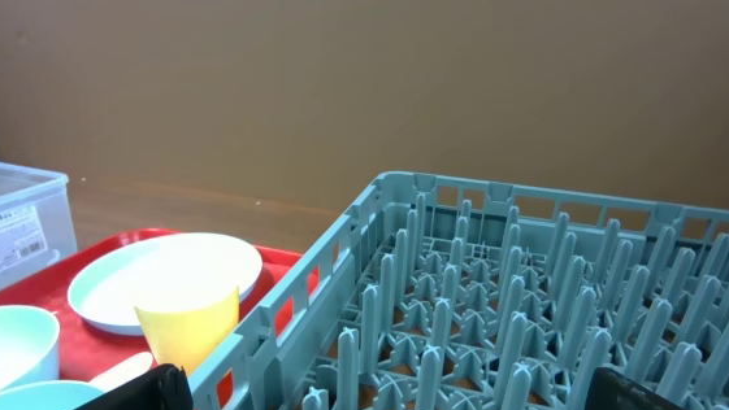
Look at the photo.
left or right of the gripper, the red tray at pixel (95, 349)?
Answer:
left
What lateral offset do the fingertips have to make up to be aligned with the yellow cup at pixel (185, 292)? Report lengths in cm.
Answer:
15.0 cm to the left
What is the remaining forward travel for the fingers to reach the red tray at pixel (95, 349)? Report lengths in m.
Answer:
0.209 m
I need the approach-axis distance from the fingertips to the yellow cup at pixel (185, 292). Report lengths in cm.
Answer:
19.3 cm
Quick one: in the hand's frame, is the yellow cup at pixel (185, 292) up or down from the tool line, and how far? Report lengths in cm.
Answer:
10.0 cm down
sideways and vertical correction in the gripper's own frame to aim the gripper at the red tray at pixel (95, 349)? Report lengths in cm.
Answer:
24.9 cm to the left and 16.9 cm down
